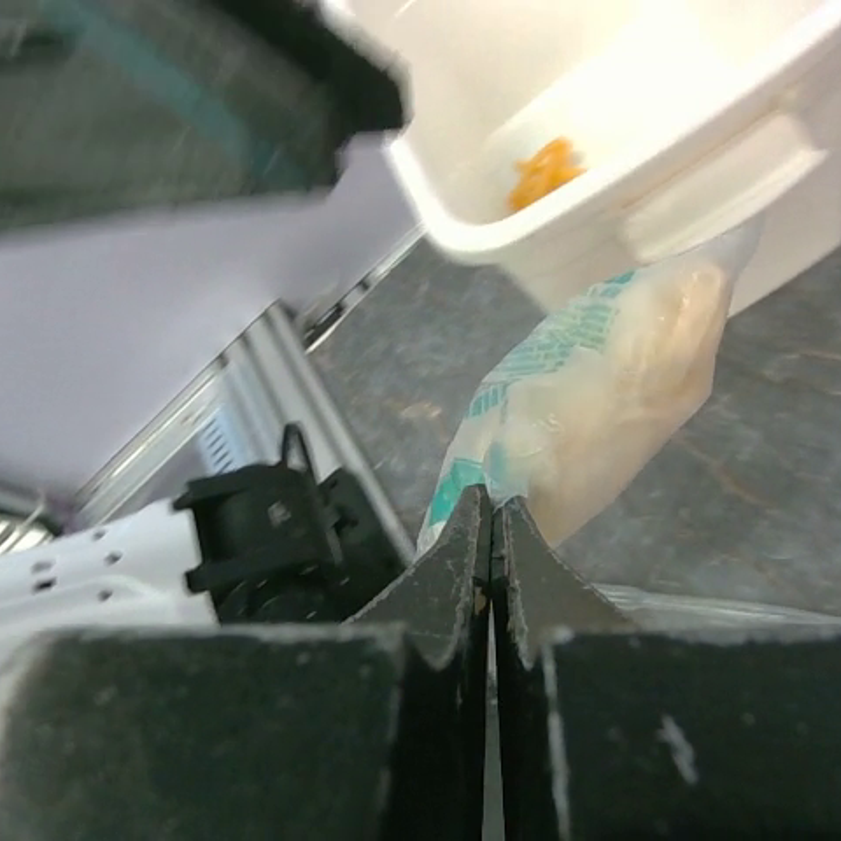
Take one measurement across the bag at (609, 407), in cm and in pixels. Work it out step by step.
Physical size ≈ 4.3 cm
Endpoints: (531, 333), (656, 451)
Size in the image = sqrt((656 - 531)^2 + (451 - 333)^2) = 172 px
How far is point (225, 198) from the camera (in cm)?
10.2
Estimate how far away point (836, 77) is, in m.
0.292
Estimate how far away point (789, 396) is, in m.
0.388
